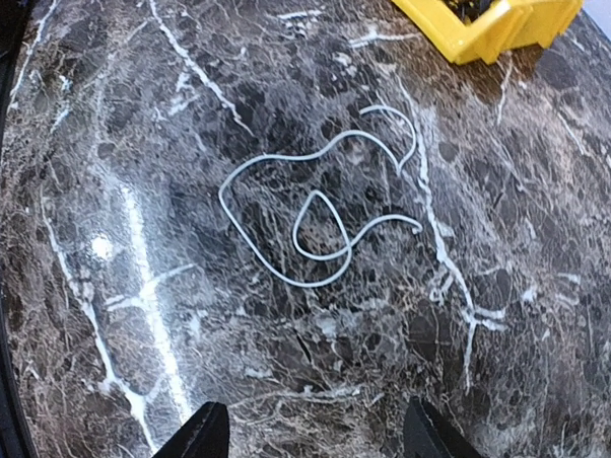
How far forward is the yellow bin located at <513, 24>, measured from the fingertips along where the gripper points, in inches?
7.3 in
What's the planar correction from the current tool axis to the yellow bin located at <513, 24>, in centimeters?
14.6 cm right / 15.1 cm up
